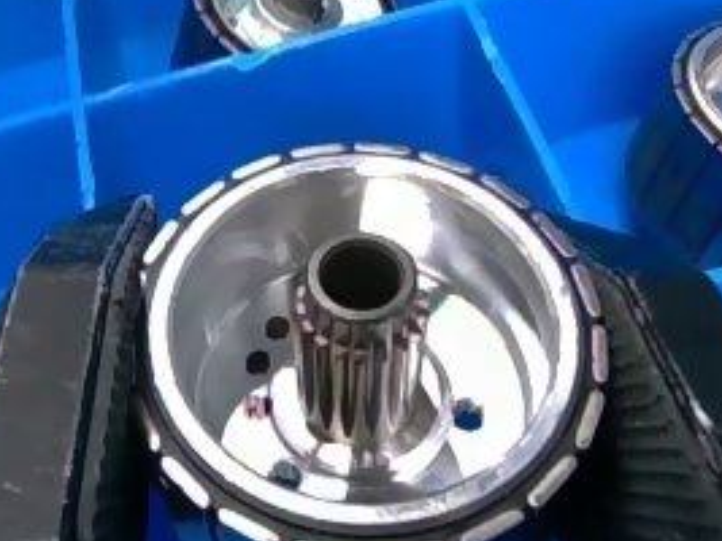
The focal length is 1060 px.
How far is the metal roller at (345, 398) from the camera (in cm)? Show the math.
Physical size ≈ 3.4 cm
Endpoints: (141, 390), (600, 410)
Apparent size = √((600 - 141)² + (410 - 390)²) = 459 px
Distance from the camera = focal length · physical size / apparent size = 1060 · 3.4 / 459 = 7.9 cm
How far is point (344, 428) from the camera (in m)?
0.08
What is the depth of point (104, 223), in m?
0.09
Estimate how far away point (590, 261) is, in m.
0.09
